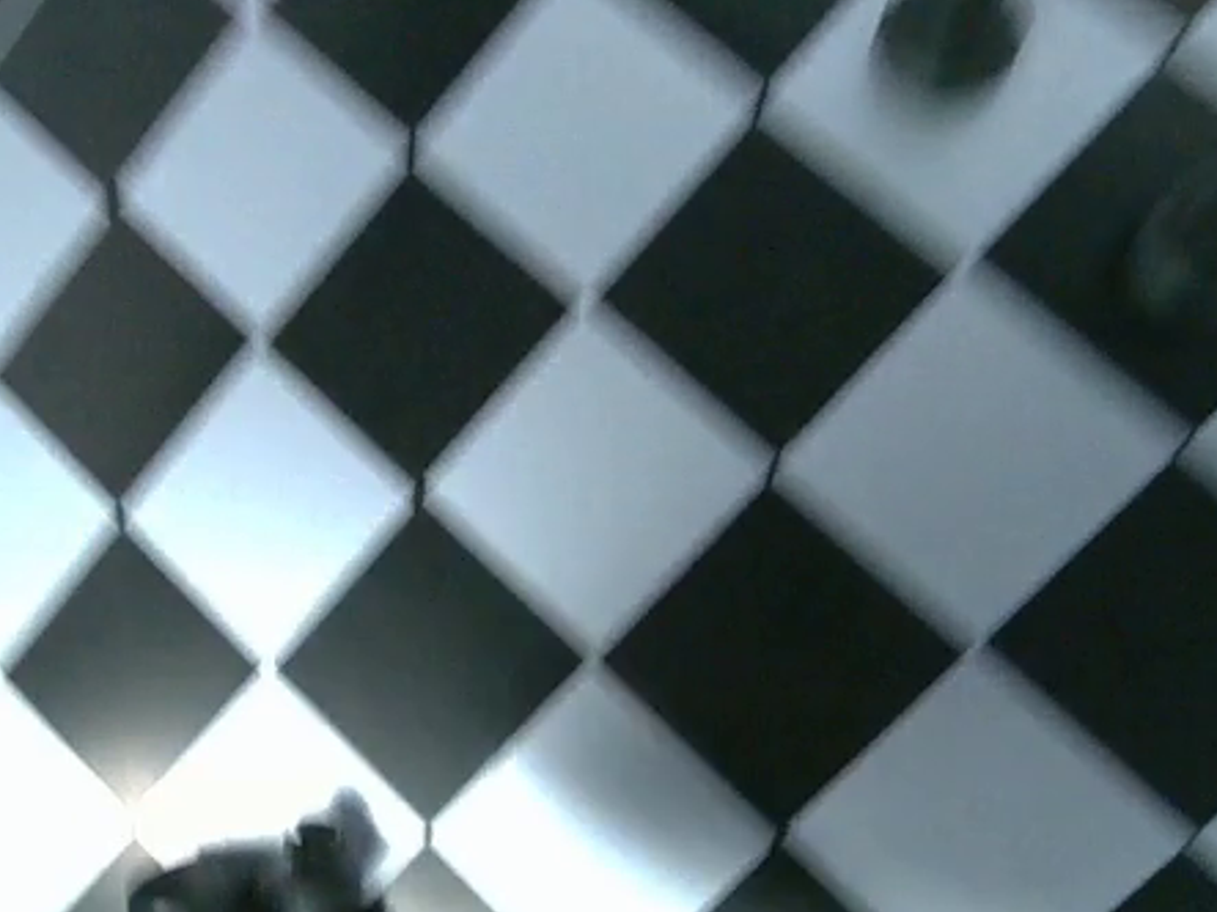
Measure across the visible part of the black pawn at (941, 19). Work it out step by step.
Physical size ≈ 1.4 cm
Edge pixels: (885, 19), (1020, 19)
Size in the image = 1020 - 885 = 135 px
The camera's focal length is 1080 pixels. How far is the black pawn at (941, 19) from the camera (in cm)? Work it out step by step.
Distance = focal length * physical size / size in the image = 1080 * 1.4 / 135 = 11.2 cm
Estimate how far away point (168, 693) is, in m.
0.153
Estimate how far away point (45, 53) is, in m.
0.155
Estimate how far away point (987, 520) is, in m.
0.125
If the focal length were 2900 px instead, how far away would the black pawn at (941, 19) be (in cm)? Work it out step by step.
Distance = focal length * physical size / size in the image = 2900 * 1.4 / 135 = 30.1 cm
